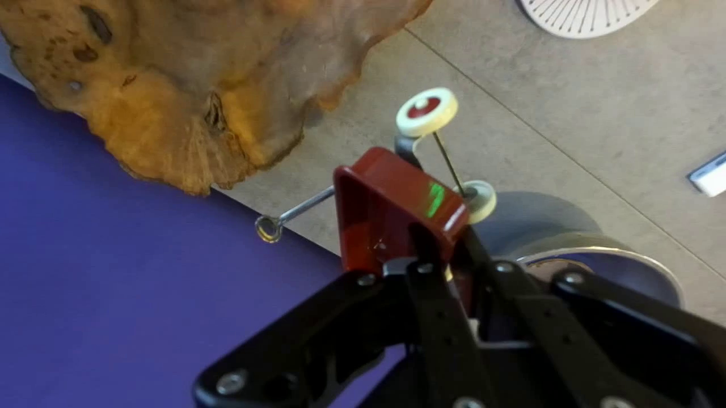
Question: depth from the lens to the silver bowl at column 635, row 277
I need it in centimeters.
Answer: 37.9

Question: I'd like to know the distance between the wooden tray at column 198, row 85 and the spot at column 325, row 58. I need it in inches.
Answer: 4.3

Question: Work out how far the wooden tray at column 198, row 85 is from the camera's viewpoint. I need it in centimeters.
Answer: 33.7

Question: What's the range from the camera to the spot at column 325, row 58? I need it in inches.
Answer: 12.3

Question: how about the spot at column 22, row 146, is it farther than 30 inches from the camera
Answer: Nope

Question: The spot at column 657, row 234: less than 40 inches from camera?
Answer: Yep

